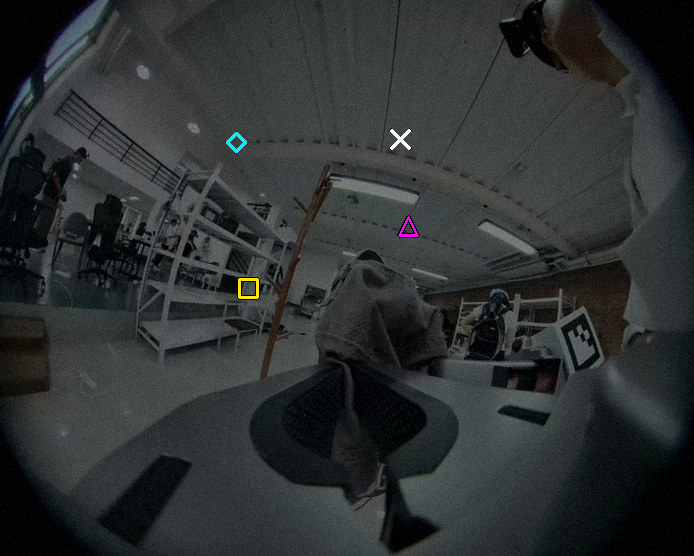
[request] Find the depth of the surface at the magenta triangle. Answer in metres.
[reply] 3.38 m.
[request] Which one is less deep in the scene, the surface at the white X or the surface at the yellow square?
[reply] The surface at the white X.
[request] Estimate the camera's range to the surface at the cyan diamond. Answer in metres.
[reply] 1.71 m.
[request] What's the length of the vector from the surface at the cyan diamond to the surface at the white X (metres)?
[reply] 2.27 m.
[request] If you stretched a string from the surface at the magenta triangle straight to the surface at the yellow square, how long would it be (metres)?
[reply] 3.59 m.
